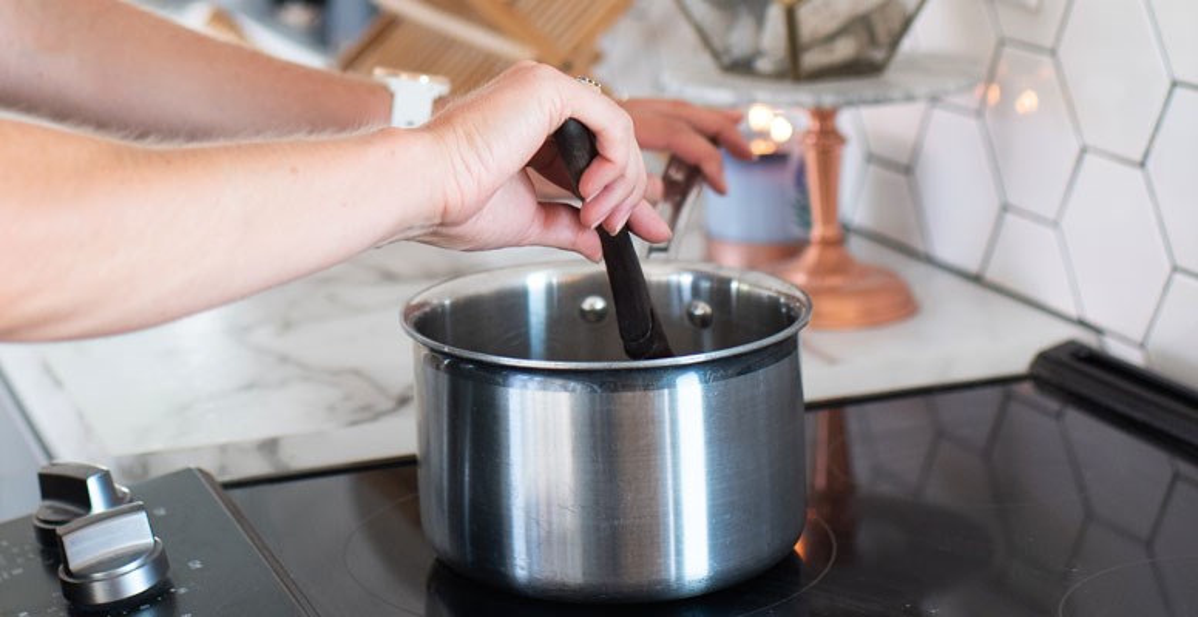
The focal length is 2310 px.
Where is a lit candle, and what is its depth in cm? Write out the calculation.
Location: (760, 187)
Endpoints: (747, 242), (775, 111)
Size in the image = √((775 - 747)² + (242 - 111)²) = 134 px
Actual size ≈ 9.2 cm
Depth = focal length · actual size / size in the image = 2310 · 9.2 / 134 = 158.6 cm
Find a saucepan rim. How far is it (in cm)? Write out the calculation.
Location: (592, 270)
Endpoints: (400, 316), (811, 310)
Size in the image = √((811 - 400)² + (316 - 310)²) = 411 px
Actual size ≈ 20.6 cm
Depth = focal length · actual size / size in the image = 2310 · 20.6 / 411 = 115.8 cm
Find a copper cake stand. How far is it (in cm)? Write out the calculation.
Location: (823, 156)
Endpoints: (820, 82), (848, 326)
Size in the image = √((848 - 820)² + (326 - 82)²) = 246 px
Actual size ≈ 15.5 cm
Depth = focal length · actual size / size in the image = 2310 · 15.5 / 246 = 145.5 cm
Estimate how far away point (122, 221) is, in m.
0.901
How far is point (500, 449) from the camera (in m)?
1.052
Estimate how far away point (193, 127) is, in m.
1.255
